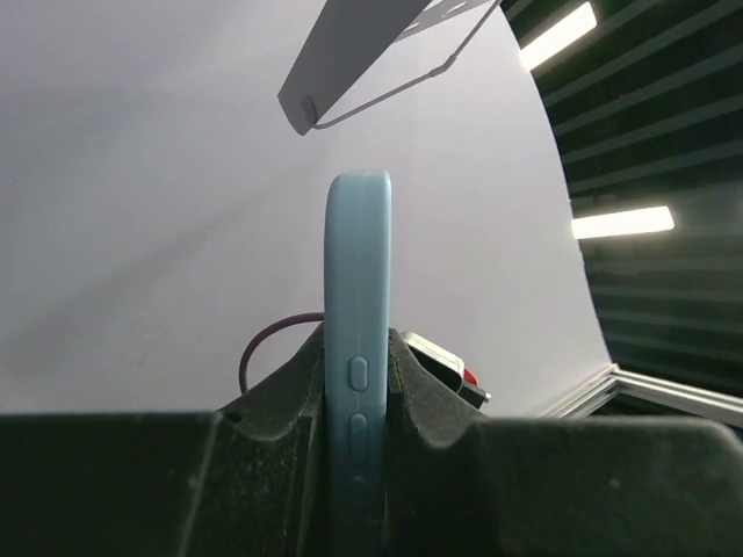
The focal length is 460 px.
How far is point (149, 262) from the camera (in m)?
0.65
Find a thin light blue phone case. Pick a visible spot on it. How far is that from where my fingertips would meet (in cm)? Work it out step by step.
Where the fingertips would meet: at (357, 337), depth ≈ 14.9 cm
Thin light blue phone case: at (360, 197), depth ≈ 8.8 cm
Forward = object depth − fingertip depth = 8.8 − 14.9 = -6.1 cm
Right of the fingertips ≈ 0.1 cm
Down from the fingertips ≈ -3.5 cm
Distance = √(forward² + right² + down²) = √((-6.1)² + 0.1² + (-3.5)²) = 7.0 cm
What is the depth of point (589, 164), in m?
2.26
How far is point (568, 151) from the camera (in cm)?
234.1
